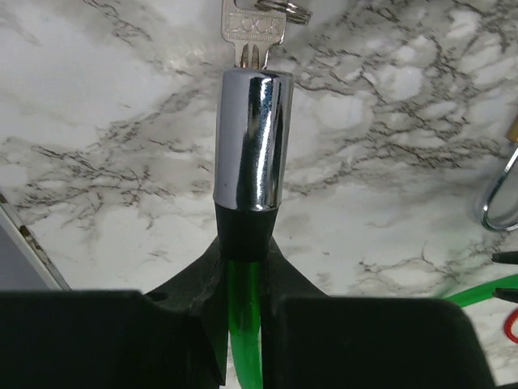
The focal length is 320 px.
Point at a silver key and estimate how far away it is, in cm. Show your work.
Position in the image: (254, 30)
Endpoints: (221, 31), (281, 41)
Apparent span = sqrt((281 - 221)^2 + (41 - 31)^2) = 61 px
Real span ≈ 1.6 cm
Distance from the camera = focal length * real span / apparent span = 320 * 1.6 / 61 = 8.4 cm
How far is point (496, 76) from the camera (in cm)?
20.7
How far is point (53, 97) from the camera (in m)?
0.20
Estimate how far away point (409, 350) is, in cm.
3.1
